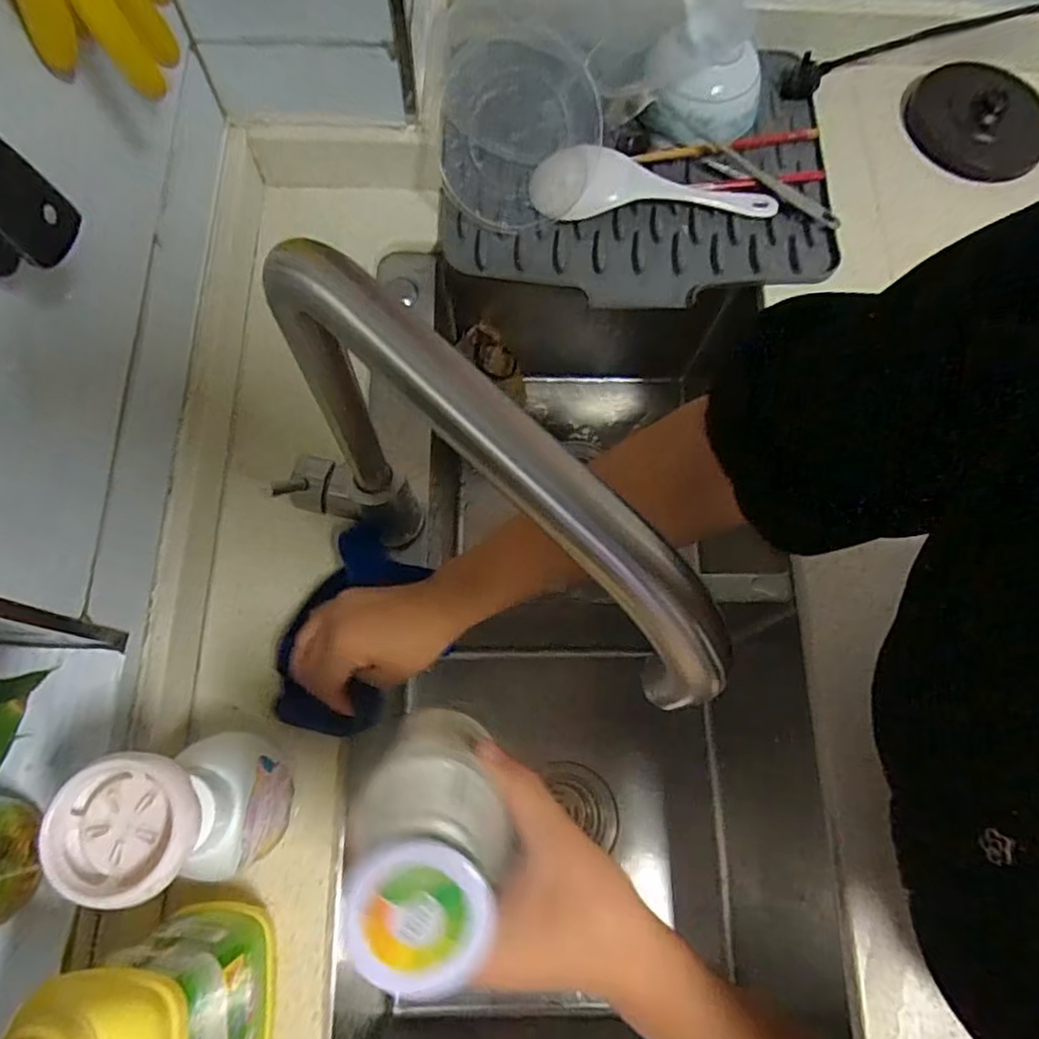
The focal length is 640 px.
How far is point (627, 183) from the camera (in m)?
0.56
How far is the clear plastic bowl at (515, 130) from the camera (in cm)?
55.8
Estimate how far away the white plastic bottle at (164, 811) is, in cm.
36.8
